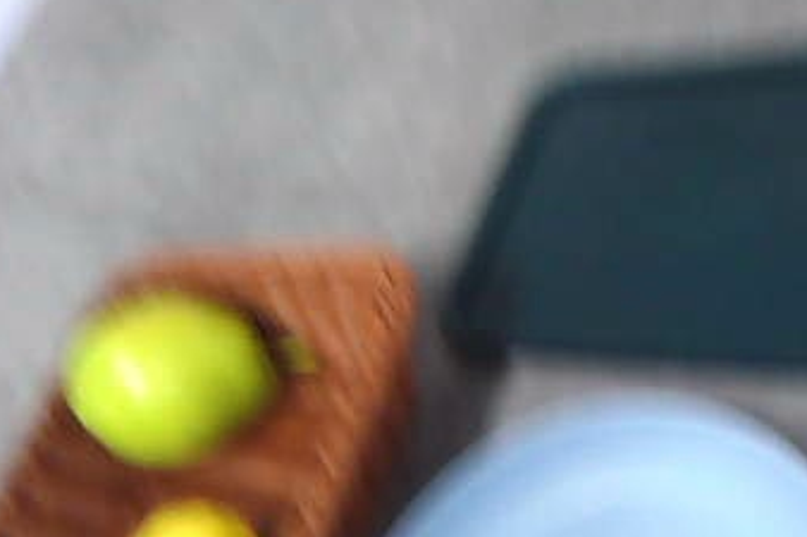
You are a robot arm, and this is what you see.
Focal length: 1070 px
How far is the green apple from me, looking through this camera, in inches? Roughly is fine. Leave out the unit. 18
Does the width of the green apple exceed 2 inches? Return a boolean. True
